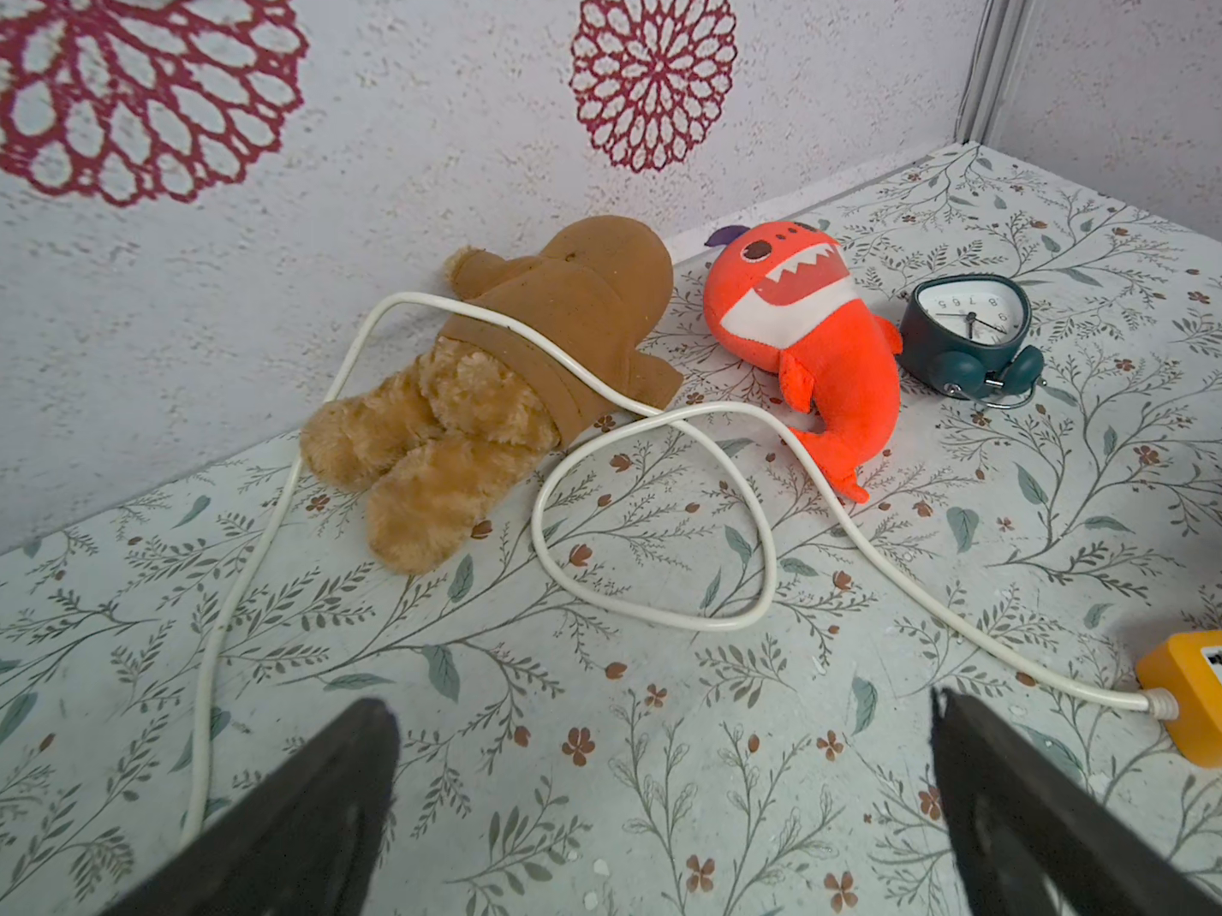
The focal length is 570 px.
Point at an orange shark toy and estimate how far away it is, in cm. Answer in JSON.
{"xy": [825, 347], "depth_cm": 40.3}
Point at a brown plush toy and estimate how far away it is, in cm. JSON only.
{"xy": [523, 373], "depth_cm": 36.4}
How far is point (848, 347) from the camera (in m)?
0.398
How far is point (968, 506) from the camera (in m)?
0.377
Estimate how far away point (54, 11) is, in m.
0.291
